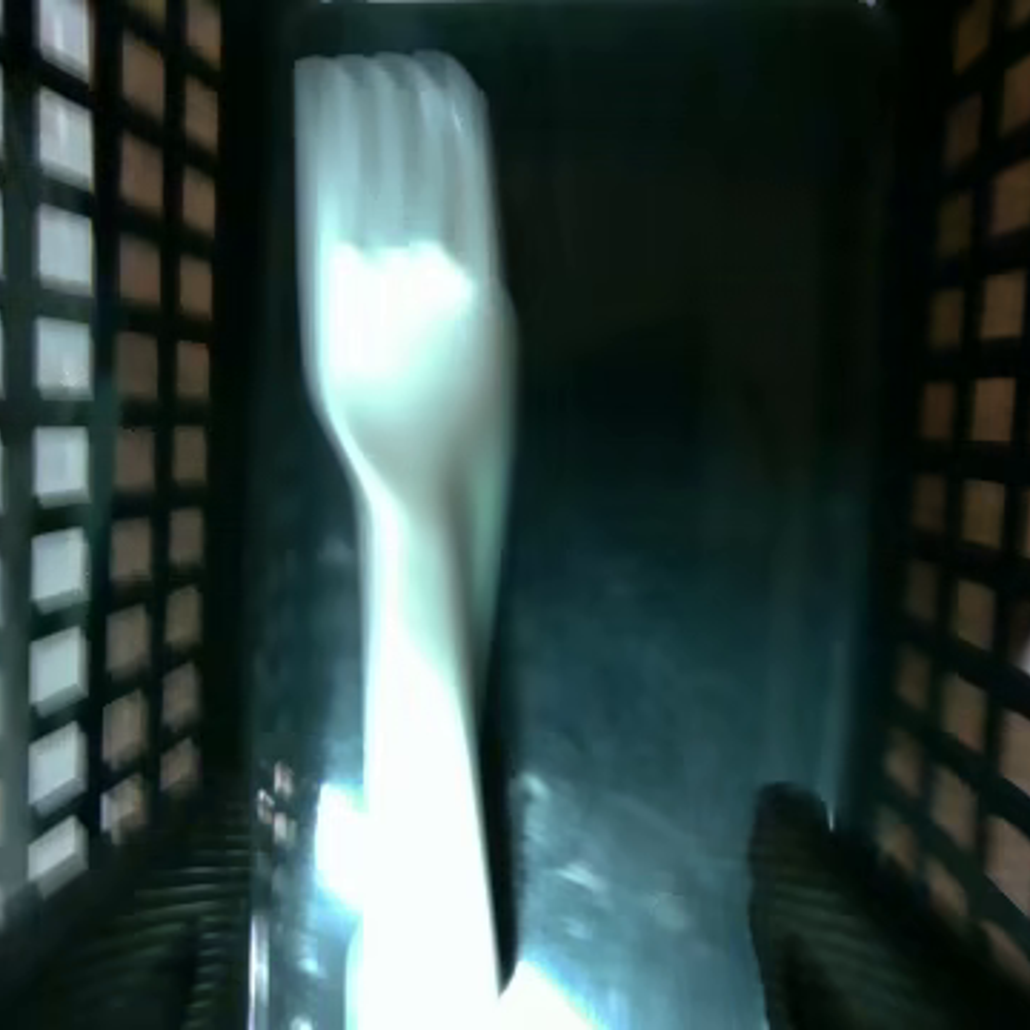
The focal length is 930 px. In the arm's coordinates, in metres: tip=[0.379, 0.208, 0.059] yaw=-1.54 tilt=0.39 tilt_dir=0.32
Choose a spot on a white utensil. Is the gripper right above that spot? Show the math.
White utensil: at (407, 341)
Going straight down, the gripper lands at: (543, 683)
Gap right in the picture ≈ -0.022 m
Gap up in the picture ≈ 0.060 m
Picture right, in the arm's axes = (cos(yaw), sin(yaw)) = (cos(-1.54), sin(-1.54)) = (0.031, -1.000)
Picture up, in the arm's axes = (-sin(yaw), cos(yaw)) = (1.000, 0.031)
Move = gap right × picture right + gap up × picture up = -0.022 × (0.031, -1.000) + 0.060 × (1.000, 0.031) = (0.059, 0.024) m
New position = tip + move = (0.379, 0.208) + (0.059, 0.024) = (0.438, 0.232) m
Distance to move = √(0.059² + 0.024²) = 0.064 m
Lined up (within 0.02 m)? 0.064 ≥ 0.02, so no
